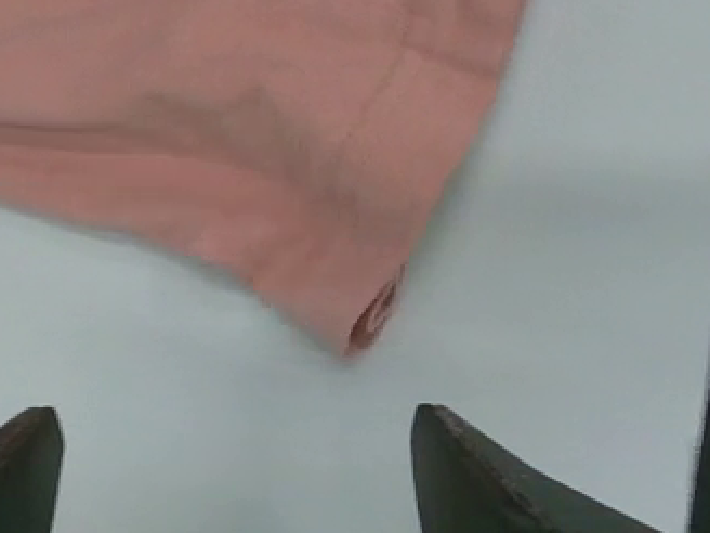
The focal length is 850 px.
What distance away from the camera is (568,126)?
208 mm

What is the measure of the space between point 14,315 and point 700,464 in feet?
0.651

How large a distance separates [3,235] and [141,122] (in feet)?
0.207

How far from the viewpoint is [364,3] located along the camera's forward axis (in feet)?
0.717

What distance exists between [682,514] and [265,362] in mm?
110

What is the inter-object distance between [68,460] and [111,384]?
0.098 feet

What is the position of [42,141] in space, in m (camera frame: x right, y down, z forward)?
(-0.096, -0.038, 0.248)

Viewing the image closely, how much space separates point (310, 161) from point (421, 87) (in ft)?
0.109

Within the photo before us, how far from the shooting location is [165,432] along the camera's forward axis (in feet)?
0.784

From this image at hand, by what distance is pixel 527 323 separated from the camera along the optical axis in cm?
21.0

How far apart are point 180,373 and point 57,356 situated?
1.74 inches

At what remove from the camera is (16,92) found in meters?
0.250

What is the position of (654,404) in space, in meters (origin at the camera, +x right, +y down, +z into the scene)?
(0.069, 0.032, 0.202)

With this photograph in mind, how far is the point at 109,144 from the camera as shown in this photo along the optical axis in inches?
9.45

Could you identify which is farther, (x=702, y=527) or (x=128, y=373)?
(x=128, y=373)

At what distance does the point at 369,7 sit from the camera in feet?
0.716

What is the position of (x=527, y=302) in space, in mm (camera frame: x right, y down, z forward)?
(41, 9, 210)

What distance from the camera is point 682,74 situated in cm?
20.0

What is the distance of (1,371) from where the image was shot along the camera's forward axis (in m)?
0.257
